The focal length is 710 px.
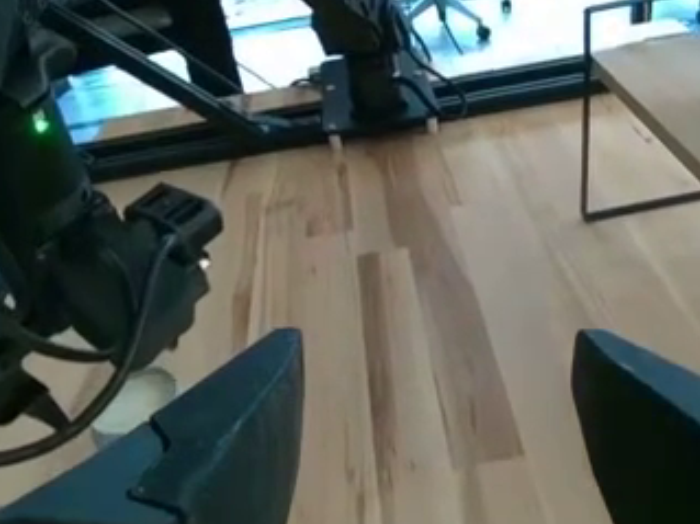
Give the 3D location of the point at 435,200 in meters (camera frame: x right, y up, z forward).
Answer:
(0.080, 0.058, 0.659)

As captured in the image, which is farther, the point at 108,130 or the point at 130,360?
the point at 108,130

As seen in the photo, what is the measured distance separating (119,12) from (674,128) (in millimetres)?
964

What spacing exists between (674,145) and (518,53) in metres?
0.538

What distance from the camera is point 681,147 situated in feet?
1.270

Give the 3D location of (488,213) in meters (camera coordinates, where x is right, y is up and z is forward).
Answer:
(0.124, 0.043, 0.627)

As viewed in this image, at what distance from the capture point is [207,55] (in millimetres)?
1164

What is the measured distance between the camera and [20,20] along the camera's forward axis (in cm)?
29.5

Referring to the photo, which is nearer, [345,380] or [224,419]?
[224,419]

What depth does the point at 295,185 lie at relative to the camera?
2.400ft

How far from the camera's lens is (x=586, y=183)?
61.1cm

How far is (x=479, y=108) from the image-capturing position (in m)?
0.790

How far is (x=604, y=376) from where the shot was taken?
0.093 meters

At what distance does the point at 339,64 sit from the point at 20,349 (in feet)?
2.021

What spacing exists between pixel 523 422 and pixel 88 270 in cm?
26.8

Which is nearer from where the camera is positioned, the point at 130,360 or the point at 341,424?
the point at 130,360

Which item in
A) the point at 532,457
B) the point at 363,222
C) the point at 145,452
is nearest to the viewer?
the point at 145,452

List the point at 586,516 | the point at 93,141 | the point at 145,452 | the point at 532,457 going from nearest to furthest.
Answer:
1. the point at 145,452
2. the point at 586,516
3. the point at 532,457
4. the point at 93,141

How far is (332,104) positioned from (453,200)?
233 millimetres

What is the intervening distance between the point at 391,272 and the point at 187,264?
247 mm

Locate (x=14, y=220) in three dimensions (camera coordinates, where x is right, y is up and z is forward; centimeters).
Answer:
(-15.4, 2.0, 33.4)

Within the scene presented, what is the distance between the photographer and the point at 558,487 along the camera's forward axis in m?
0.399

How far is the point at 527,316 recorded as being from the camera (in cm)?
51.5
